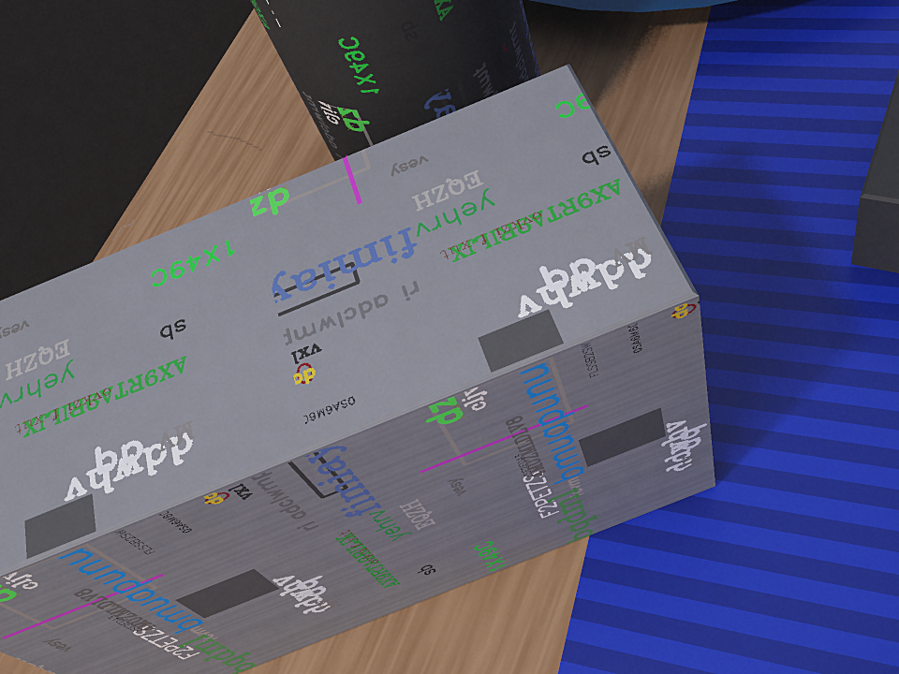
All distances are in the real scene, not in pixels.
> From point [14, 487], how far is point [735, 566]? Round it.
Straight-line distance, point [14, 487] to point [735, 566]: 0.16 meters.
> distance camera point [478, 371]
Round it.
In camera coordinates, point [478, 371] has a depth of 0.18 meters.
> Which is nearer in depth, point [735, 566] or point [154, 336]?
From the camera's viewpoint, the closer of point [735, 566] and point [154, 336] is point [154, 336].
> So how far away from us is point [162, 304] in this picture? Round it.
Seen from the camera, point [162, 304] lies at a depth of 0.21 meters.
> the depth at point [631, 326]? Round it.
From the look of it, point [631, 326] is 0.18 meters from the camera.
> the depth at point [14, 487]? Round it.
Looking through the camera, point [14, 487] is about 0.20 meters away.
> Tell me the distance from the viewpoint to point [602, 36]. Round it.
In camera coordinates, point [602, 36] has a depth of 0.35 meters.
